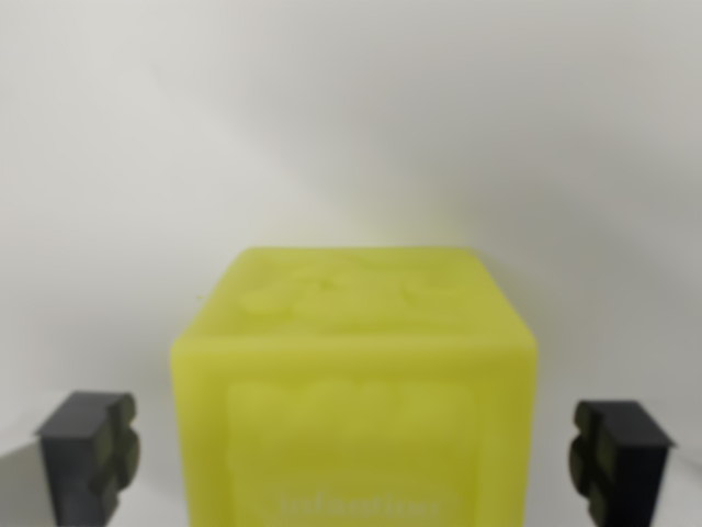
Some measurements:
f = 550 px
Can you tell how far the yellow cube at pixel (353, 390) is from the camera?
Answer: 8.8 centimetres.
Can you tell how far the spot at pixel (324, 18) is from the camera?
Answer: 12.0 centimetres.
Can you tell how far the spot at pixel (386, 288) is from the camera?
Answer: 10.7 centimetres.
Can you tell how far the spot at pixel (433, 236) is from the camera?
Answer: 13.3 centimetres.
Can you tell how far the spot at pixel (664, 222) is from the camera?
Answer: 13.3 centimetres.
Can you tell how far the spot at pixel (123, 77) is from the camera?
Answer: 12.3 centimetres.
